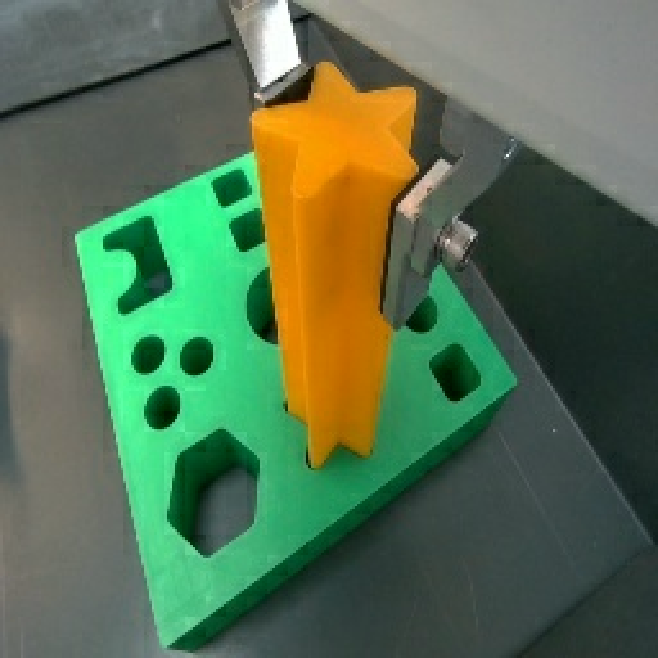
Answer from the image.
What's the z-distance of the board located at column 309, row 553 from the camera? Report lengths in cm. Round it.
23 centimetres.

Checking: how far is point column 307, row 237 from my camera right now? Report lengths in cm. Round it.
12 centimetres.

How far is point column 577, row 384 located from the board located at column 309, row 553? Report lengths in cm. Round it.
21 centimetres.

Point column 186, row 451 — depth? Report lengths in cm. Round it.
23 centimetres.

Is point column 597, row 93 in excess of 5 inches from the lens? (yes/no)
No.

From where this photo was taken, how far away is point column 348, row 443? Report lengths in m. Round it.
0.22 metres.

